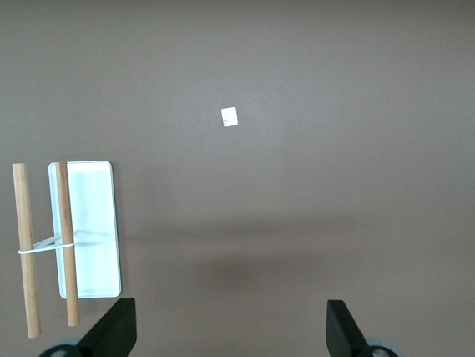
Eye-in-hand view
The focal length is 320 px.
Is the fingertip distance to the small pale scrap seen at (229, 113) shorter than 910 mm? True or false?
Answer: true
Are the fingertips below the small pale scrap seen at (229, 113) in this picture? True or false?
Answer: true
